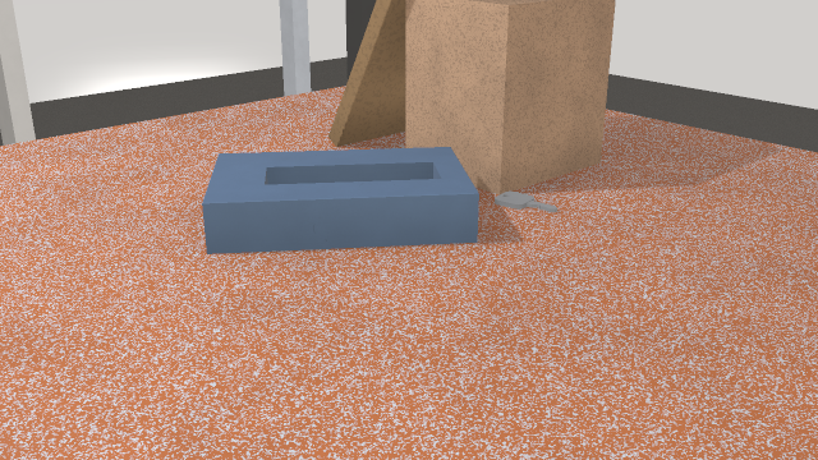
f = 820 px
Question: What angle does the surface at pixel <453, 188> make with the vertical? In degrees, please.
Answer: 88 deg

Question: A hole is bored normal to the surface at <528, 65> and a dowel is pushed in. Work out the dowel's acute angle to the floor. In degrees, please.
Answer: 0 deg

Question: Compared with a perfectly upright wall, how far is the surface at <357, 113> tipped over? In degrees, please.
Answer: 29 deg

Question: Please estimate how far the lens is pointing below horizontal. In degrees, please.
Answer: 22 deg

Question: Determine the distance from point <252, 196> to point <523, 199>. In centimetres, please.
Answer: 18 cm

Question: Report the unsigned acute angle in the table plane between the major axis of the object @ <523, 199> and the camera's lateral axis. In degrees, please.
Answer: 37 deg

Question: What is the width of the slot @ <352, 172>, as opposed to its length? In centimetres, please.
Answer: 3 cm

